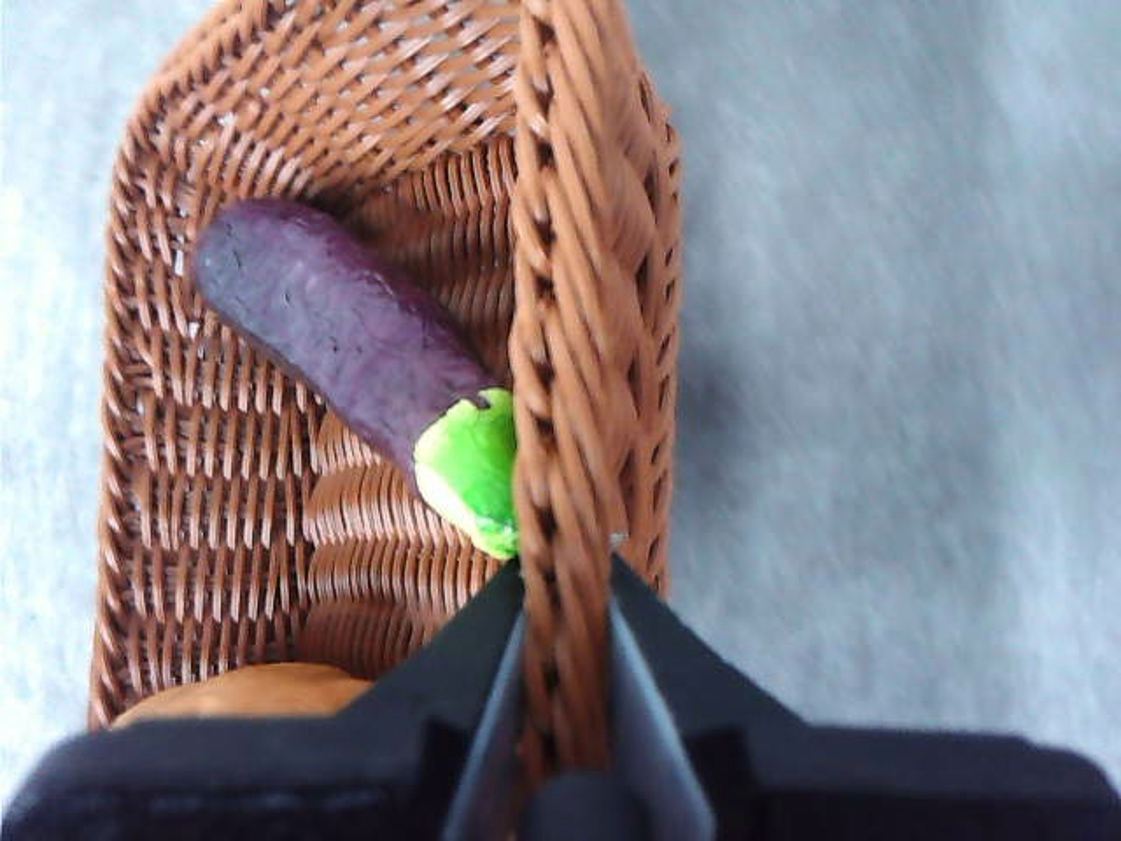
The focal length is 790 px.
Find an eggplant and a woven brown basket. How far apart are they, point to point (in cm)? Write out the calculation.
Eggplant: at (286, 275), depth ≈ 21.8 cm
Woven brown basket: at (487, 139), depth ≈ 23.6 cm
Offset across the image ≈ 6.9 cm
Depth offset = 23.6 - 21.8 = 1.8 cm
Distance = √(offset across the image² + depth offset²) = √(6.9² + 1.8²) = 7.1 cm
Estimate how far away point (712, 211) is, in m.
0.22
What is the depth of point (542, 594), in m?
0.11
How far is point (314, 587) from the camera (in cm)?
25.1
